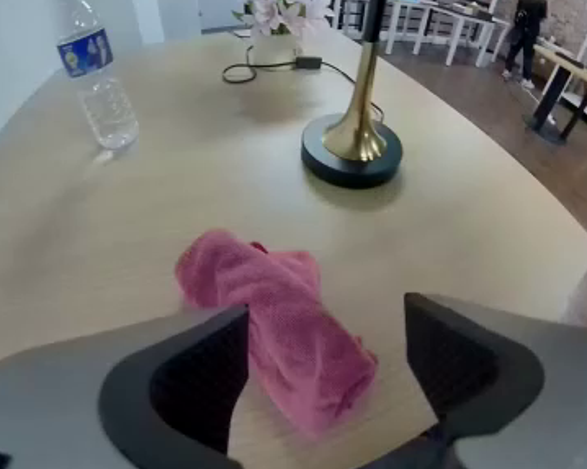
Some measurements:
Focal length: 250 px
[request] Please estimate how far point (x=219, y=280) lies from point (x=520, y=36). Answer in m. Roughly is fine.
[reply] around 4.38 metres
[request] Please estimate how far point (x=201, y=105) lies from point (x=139, y=31). Answer in m. Roughly is fine.
[reply] around 0.91 metres
[request] Please estimate how far point (x=440, y=10) lies from point (x=465, y=159). Answer in m. Roughly is fine.
[reply] around 3.44 metres
[request] Between point (x=465, y=159) and point (x=440, y=10), what's closest to the camera?
[reply] point (x=465, y=159)
[request] Point (x=219, y=280) nearer to the lens than point (x=201, y=105)? Reply YES or NO.
[reply] YES
